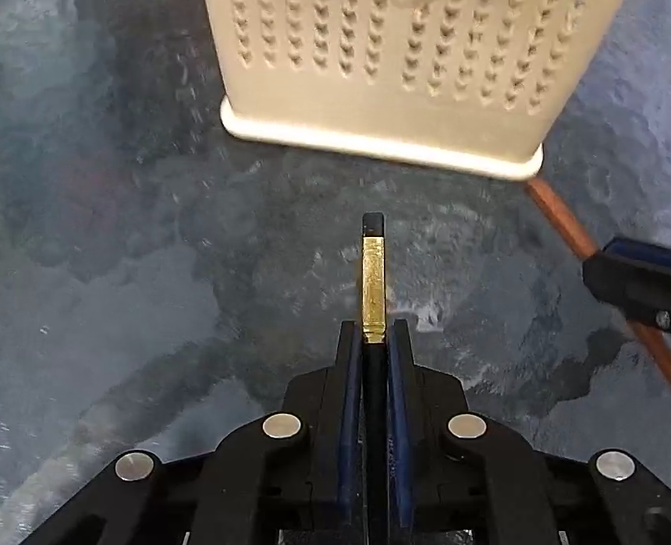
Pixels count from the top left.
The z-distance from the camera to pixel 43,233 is 6 inches.
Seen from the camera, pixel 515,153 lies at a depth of 7 inches.
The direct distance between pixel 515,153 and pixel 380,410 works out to 4 inches.
